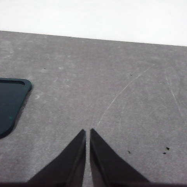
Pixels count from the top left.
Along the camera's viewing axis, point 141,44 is 70.2 cm out.
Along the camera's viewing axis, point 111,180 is 6.8 cm out.
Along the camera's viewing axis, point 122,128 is 30.0 cm out.
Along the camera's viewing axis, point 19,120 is 28.4 cm out.
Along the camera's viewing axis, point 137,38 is 69.9 cm out.
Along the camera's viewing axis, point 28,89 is 34.9 cm out.
